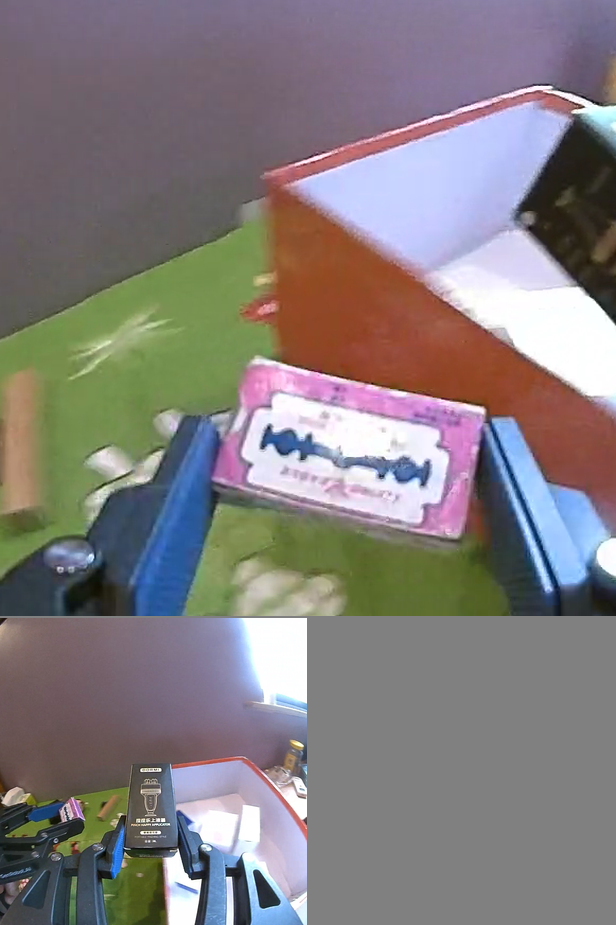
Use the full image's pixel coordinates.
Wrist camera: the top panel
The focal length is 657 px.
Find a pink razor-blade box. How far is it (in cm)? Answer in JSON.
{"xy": [353, 462], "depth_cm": 12.2}
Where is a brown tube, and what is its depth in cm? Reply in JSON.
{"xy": [19, 449], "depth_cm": 29.4}
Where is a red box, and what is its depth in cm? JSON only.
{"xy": [393, 290], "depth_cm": 25.7}
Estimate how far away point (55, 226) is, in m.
0.380
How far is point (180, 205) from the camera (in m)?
0.439
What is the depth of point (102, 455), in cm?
32.2
